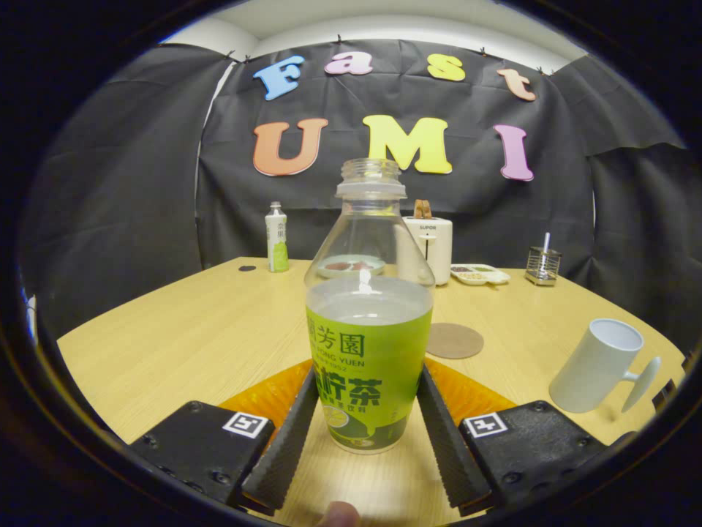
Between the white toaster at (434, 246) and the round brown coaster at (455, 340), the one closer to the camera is the round brown coaster.
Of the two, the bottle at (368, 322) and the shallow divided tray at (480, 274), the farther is the shallow divided tray.
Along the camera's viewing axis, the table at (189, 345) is 24 centimetres out.
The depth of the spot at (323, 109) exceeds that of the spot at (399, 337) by 65 centimetres.
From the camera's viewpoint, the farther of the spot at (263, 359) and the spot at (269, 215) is the spot at (269, 215).
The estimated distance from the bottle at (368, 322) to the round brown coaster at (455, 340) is 24 centimetres.
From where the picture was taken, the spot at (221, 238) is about 82 centimetres away.
